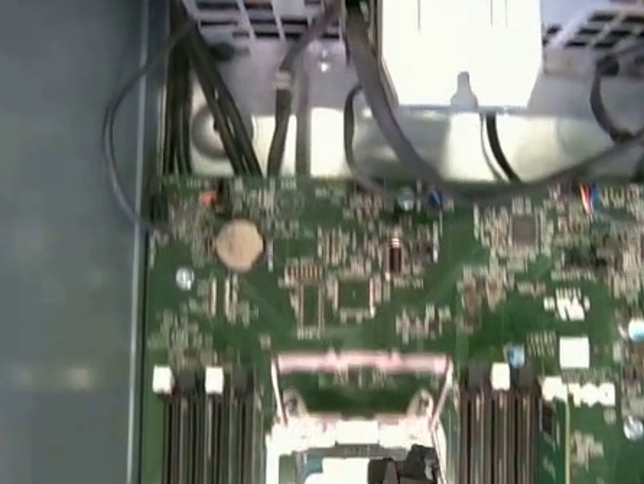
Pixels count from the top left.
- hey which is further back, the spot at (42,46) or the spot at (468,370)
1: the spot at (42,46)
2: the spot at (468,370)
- 2
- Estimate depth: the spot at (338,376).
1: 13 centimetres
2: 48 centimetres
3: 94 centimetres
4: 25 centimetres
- 4
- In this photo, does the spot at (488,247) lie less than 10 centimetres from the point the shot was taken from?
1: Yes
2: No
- 2
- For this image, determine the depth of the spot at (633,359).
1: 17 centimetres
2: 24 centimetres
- 2
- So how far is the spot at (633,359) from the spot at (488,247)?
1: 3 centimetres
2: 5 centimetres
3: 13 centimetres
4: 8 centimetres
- 4
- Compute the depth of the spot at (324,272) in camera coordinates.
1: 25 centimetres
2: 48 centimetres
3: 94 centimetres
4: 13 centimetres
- 1
